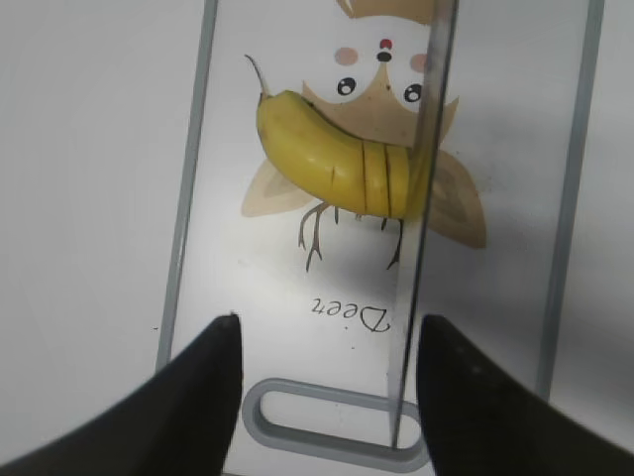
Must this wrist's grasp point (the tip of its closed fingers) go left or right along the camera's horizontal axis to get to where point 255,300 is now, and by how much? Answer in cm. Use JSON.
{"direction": "left", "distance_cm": 4.0}

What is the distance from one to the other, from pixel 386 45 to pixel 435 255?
117 millimetres

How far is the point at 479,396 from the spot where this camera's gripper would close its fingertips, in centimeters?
4.5

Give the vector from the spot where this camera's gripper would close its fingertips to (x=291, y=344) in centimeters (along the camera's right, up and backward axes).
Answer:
(-1.9, -3.7, -15.9)

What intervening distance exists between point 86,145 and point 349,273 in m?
0.171

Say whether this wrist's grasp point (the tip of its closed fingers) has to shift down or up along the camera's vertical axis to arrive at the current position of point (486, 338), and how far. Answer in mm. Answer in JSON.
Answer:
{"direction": "down", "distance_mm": 31}

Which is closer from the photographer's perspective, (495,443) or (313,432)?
(495,443)

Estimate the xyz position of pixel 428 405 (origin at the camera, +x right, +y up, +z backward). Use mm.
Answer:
(24, -40, -109)

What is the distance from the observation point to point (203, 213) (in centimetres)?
28.0

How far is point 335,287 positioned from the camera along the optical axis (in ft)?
0.901

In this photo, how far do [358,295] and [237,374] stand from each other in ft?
0.544

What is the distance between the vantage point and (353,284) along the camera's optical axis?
0.898 ft

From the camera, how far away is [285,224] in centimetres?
27.5

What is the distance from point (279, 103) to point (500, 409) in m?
0.200

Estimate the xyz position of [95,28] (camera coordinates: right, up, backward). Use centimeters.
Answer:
(-13.0, 11.2, -28.3)

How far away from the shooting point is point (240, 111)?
0.274m

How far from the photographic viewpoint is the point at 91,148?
0.287 meters

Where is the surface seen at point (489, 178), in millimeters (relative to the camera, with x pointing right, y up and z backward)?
(91, 24, -263)

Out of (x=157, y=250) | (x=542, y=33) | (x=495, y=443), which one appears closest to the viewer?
(x=495, y=443)

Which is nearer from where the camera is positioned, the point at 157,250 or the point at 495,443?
the point at 495,443

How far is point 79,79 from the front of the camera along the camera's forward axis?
0.938 feet

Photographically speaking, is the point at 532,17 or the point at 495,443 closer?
the point at 495,443

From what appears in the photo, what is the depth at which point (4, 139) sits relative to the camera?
0.293m

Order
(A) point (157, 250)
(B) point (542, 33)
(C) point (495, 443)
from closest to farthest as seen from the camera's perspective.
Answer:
(C) point (495, 443)
(B) point (542, 33)
(A) point (157, 250)

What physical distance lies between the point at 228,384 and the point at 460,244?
0.190m

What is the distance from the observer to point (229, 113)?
0.275 m

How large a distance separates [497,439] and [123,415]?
5.7 cm
